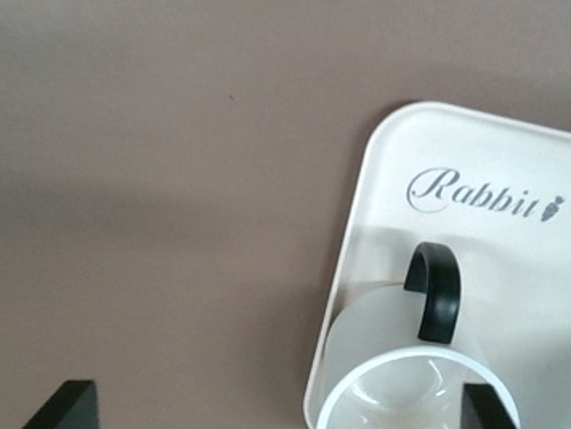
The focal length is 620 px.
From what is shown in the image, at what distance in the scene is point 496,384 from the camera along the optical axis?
0.939 ft

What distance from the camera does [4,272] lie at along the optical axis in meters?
0.379

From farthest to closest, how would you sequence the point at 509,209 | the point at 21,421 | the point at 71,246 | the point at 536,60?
the point at 21,421 > the point at 71,246 > the point at 509,209 > the point at 536,60

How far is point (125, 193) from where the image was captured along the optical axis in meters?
0.360

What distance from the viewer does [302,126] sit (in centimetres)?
34.2

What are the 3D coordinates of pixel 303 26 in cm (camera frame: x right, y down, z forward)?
(1.0, -10.0, 32.6)

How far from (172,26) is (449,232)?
0.190 metres

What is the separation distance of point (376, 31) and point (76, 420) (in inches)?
9.81

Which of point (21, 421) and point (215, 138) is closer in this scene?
point (215, 138)

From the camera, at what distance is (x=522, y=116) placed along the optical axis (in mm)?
332

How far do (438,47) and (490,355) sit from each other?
18.4 cm

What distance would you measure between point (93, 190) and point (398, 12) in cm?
19.7

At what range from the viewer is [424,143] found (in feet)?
1.099

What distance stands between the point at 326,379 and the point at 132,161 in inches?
6.31

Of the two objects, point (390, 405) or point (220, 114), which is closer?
point (220, 114)

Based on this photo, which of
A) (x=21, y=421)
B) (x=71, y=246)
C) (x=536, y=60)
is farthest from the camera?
(x=21, y=421)

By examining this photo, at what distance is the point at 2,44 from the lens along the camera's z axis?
34.0 centimetres

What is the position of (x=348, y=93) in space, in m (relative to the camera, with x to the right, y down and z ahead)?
(0.035, -0.066, 0.335)

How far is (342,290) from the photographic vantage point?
1.192ft

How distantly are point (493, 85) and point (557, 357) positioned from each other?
0.168m

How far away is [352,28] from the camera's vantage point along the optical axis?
325 mm

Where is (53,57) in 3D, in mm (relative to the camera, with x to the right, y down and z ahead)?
(-126, -86, 340)
